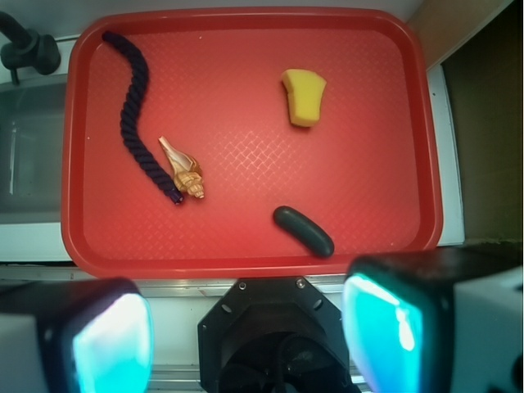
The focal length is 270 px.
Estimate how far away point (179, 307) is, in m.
0.287
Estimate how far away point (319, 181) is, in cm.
29.3
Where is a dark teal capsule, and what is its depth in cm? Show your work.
Pixel: (304, 231)
Opposite edges: (277, 209), (332, 253)
Span in pixels = sqrt((332 - 277)^2 + (253 - 209)^2) = 70 px
Real span: about 7.2 cm
Distance from the camera = focal length * real span / span in pixels = 270 * 7.2 / 70 = 27.8 cm
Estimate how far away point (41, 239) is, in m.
0.292
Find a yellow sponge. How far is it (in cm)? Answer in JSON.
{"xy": [304, 98], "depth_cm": 27.6}
